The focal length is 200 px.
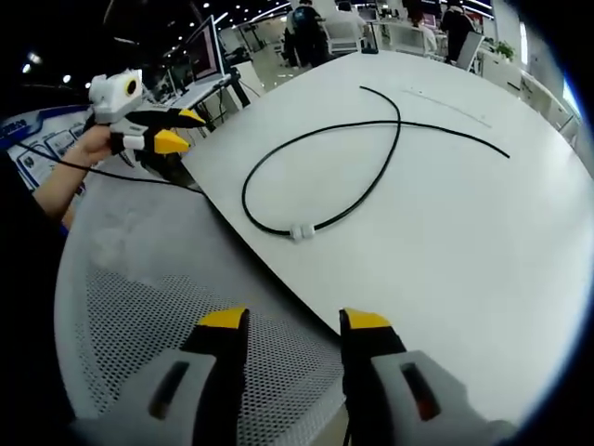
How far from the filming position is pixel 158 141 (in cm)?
18.8

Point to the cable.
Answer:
(372, 123)

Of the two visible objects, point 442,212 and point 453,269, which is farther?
point 442,212

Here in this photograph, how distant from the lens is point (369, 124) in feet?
1.17

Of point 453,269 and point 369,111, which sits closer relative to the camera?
point 453,269

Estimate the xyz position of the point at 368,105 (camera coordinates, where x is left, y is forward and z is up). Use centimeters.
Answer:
(-17.8, 40.0, 30.0)

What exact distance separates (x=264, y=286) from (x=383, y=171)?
0.821 feet

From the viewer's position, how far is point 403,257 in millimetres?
214

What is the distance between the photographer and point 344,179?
0.30 m

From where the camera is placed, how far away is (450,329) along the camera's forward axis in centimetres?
14.9

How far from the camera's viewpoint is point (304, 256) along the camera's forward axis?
10.06 inches

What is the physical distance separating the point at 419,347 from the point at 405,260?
0.11 meters

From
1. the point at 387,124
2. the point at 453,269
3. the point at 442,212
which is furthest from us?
the point at 387,124

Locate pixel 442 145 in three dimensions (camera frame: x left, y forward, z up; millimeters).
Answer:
(-279, 276, 154)

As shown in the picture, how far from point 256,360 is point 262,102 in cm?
71.4

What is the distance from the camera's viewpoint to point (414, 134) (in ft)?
1.01

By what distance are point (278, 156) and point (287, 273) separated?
0.24m

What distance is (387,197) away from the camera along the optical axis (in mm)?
261
